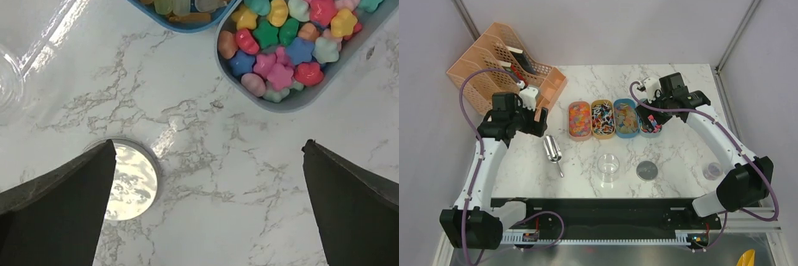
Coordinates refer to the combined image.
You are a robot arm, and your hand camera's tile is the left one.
Check the distance from my fingertips to the round grey lid at (x=129, y=178). No need to be exact.
20 centimeters
